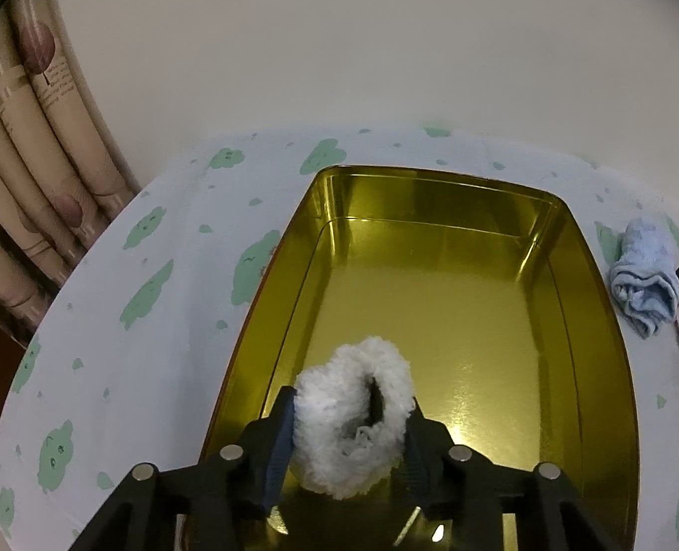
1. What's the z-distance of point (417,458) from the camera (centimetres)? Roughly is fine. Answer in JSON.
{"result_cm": 8}
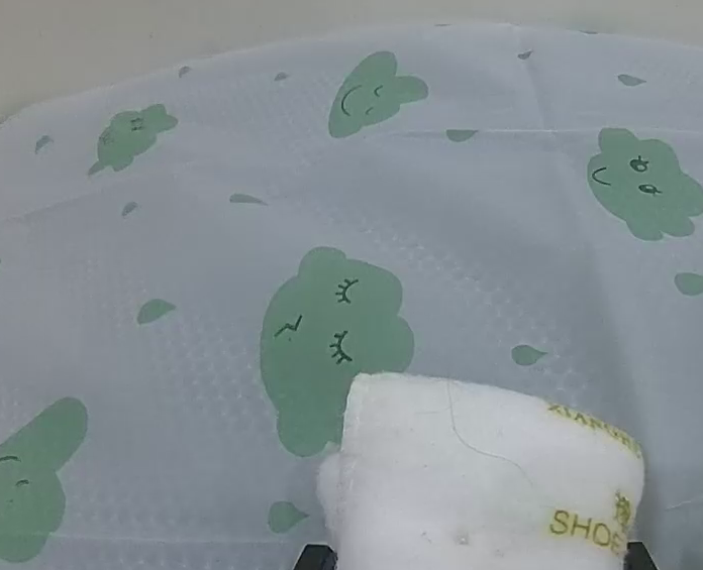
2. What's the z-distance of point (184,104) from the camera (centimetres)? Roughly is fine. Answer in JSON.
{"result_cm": 30}
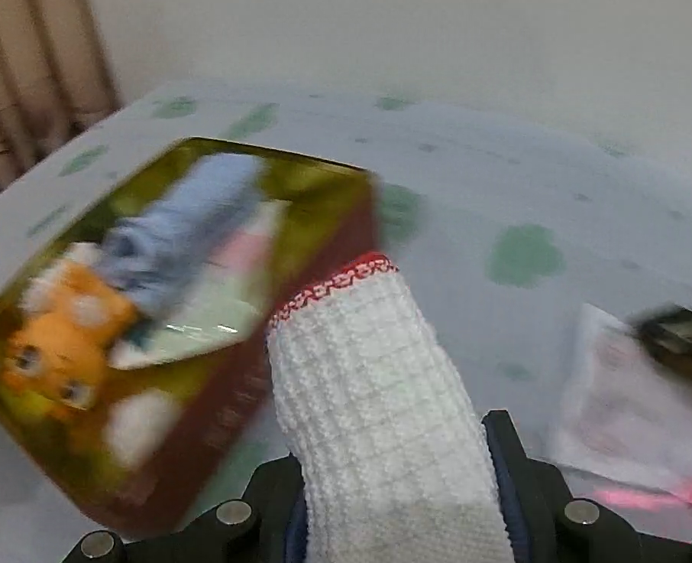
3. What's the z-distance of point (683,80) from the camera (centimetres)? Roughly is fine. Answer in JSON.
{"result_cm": 26}
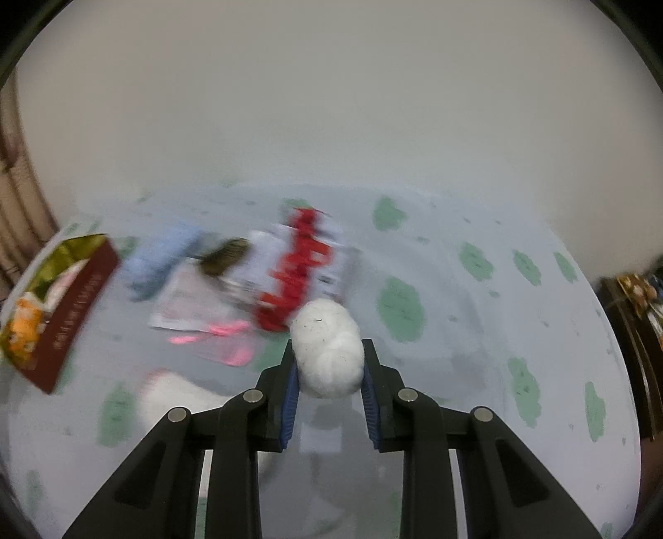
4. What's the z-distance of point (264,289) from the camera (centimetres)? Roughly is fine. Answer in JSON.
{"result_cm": 19}
